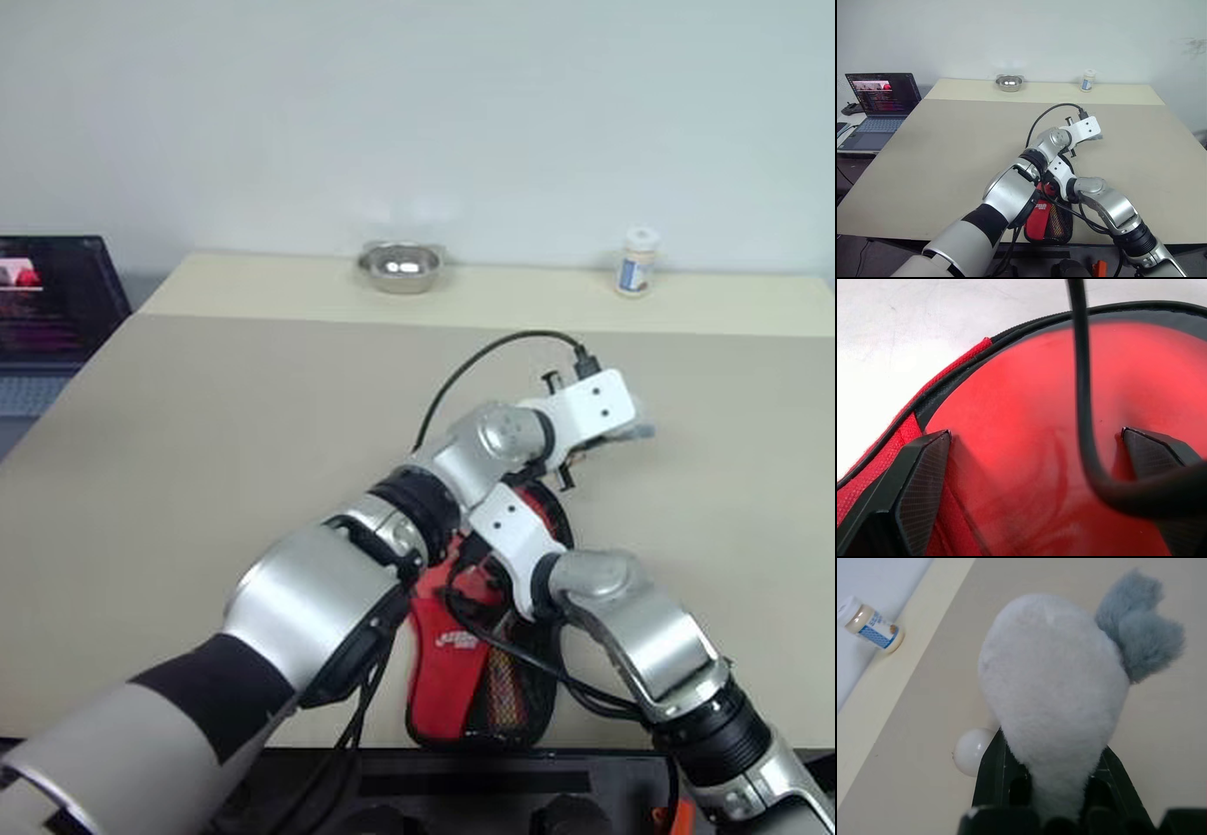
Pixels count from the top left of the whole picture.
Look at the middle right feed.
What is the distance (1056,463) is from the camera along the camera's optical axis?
0.324 ft

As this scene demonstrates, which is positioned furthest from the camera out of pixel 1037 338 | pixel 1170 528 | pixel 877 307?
pixel 877 307

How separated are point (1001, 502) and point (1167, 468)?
0.178 ft

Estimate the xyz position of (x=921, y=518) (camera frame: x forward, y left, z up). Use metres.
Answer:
(0.070, 0.028, -0.028)

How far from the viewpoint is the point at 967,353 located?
123 mm

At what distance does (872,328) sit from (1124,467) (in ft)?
0.510

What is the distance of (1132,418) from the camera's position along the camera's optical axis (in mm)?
108

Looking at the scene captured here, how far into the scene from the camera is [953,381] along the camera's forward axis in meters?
0.116

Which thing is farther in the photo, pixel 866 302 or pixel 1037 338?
pixel 866 302

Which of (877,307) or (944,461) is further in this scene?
(877,307)

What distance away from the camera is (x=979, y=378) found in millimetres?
115

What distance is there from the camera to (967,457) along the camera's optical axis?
0.333 feet

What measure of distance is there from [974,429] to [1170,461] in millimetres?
70

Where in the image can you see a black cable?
[1081,388]

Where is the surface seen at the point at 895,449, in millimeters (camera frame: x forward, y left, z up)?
(107, 54, -14)

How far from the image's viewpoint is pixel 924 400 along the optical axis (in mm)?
118

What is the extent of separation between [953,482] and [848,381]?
0.086m

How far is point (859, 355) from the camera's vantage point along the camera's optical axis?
139 millimetres
